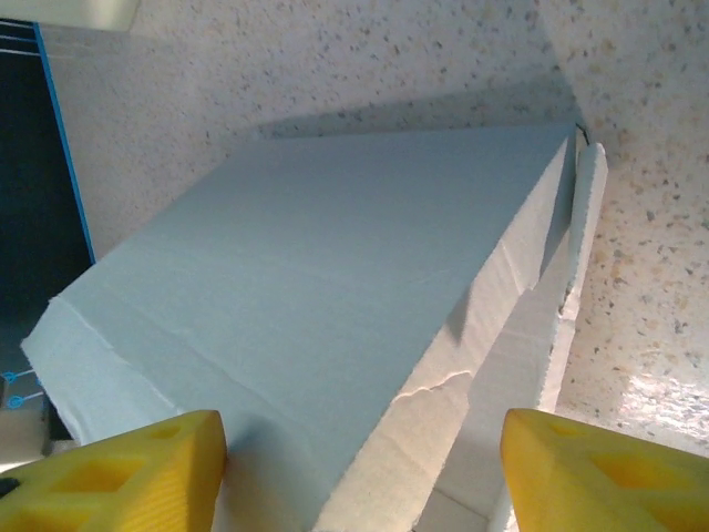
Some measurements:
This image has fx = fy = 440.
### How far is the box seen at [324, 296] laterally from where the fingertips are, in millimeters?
11 mm left

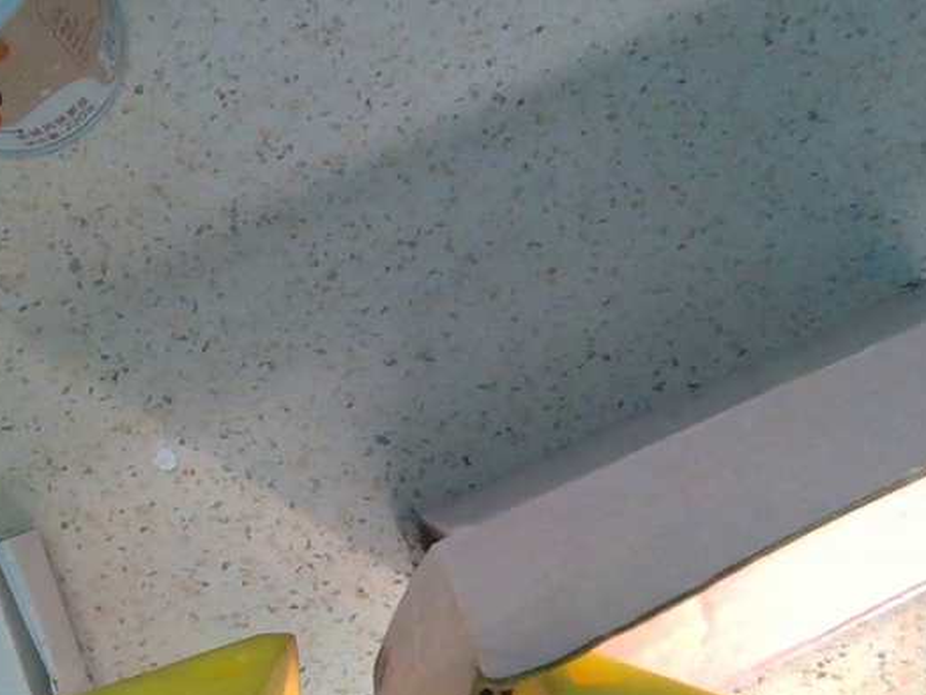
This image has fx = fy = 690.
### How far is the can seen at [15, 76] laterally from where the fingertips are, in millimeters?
109 mm left

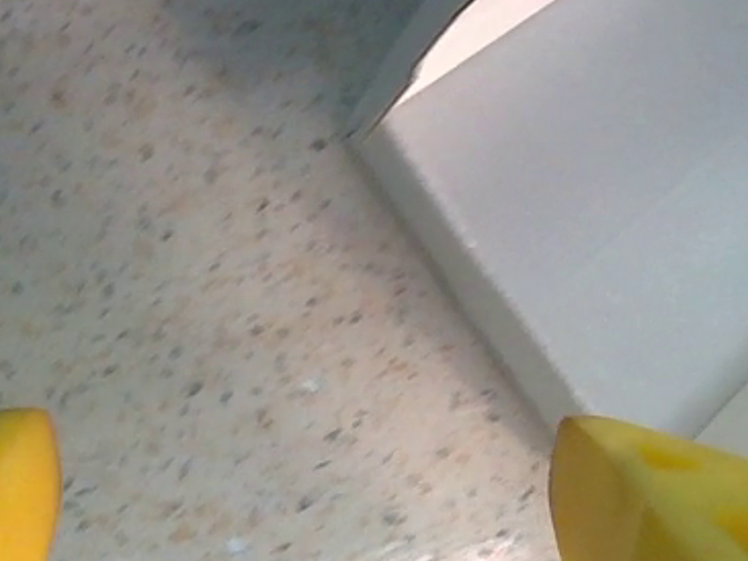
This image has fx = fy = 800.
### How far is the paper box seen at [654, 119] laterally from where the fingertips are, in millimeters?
109 mm right

